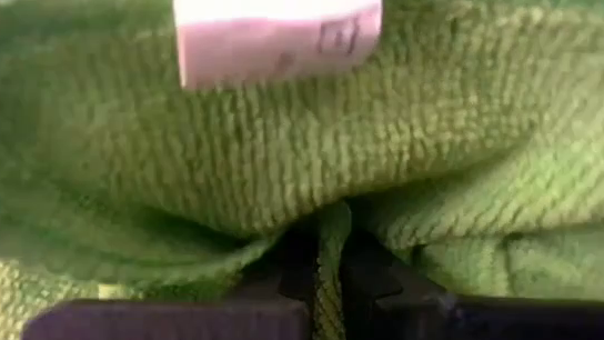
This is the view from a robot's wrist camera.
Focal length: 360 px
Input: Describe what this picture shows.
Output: A close-up of ribbed green fabric with a pale pinkish tag at the top, and dark gripper jaws at the bottom edge.
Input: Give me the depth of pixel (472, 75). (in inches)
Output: 2.9 inches
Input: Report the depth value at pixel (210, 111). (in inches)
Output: 2.7 inches
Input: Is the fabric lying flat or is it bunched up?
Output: The fabric is bunched up, with folds gathering toward the bottom middle.
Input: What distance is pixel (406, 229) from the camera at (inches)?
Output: 3.4 inches
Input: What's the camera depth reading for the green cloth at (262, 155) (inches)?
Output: 2.9 inches
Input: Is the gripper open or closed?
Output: The gripper looks closed, with a fold of fabric pinched between its jaws.
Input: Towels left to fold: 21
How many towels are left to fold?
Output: There are 21 towels left to fold.
